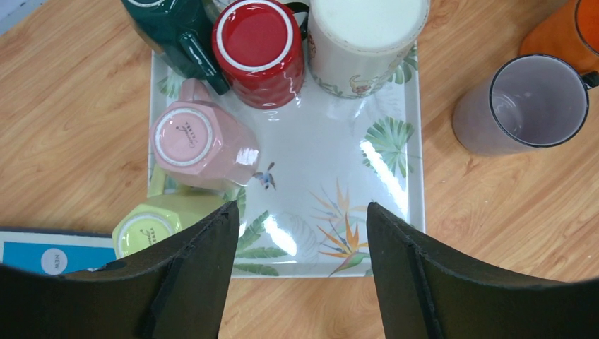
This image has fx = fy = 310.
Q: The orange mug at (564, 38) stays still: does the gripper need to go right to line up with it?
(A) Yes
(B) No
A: (A) Yes
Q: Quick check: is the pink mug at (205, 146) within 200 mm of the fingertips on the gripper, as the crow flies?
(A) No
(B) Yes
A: (B) Yes
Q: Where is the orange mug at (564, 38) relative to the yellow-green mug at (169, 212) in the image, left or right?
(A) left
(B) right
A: (B) right
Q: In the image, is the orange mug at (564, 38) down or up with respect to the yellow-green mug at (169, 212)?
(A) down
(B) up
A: (B) up
